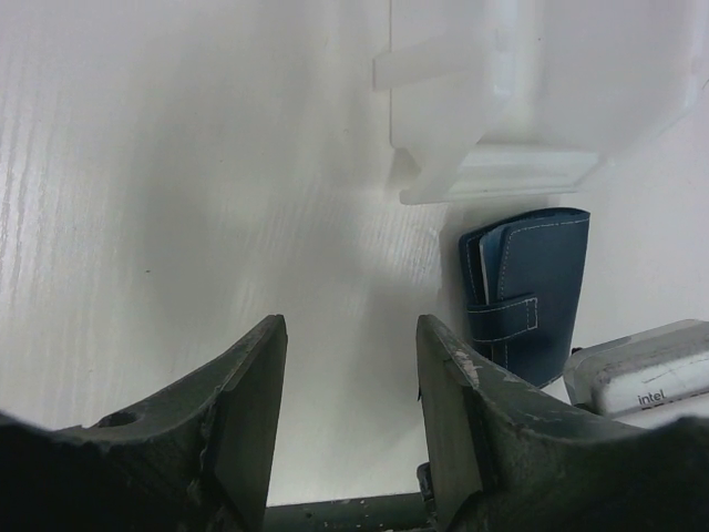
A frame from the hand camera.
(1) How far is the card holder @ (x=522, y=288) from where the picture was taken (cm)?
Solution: 25.6cm.
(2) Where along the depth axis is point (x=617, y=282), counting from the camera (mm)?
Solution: It's 338mm away.
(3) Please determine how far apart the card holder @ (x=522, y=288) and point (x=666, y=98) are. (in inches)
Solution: Straight line: 4.6in.
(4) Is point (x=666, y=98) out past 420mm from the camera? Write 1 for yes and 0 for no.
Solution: 0
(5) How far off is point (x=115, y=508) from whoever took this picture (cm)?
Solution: Estimated at 5.1cm.
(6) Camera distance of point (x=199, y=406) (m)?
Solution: I'd say 0.079m.
